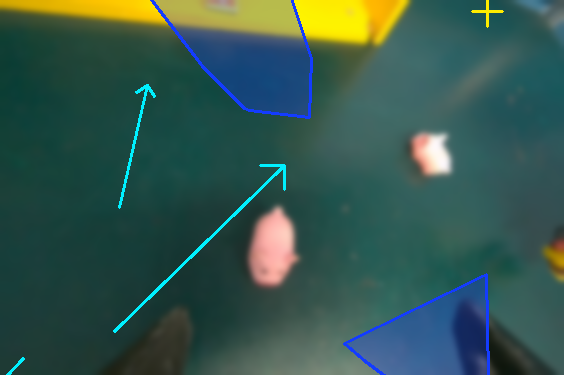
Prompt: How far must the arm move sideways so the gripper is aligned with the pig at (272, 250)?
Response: 3.0 centimetres left

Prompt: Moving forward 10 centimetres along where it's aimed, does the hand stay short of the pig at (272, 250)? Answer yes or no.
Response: no

